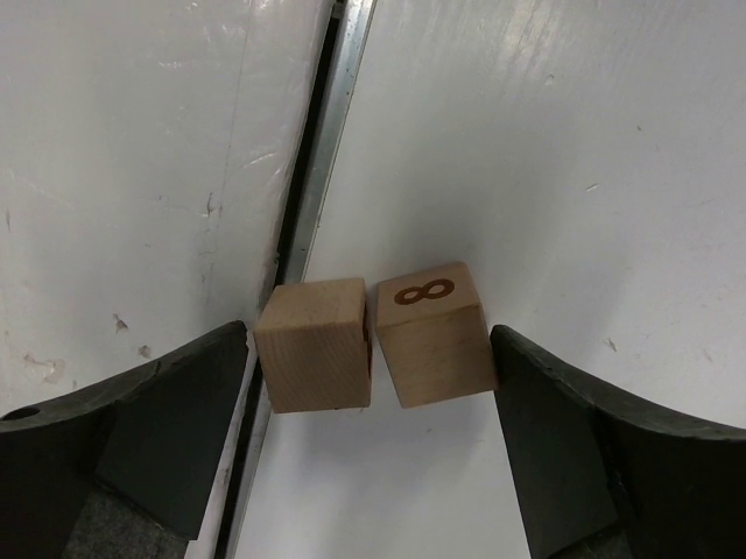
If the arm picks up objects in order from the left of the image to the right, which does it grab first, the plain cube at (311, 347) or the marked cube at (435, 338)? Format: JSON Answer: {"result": "the plain cube"}
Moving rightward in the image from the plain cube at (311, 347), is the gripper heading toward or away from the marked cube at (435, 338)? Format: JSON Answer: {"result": "toward"}
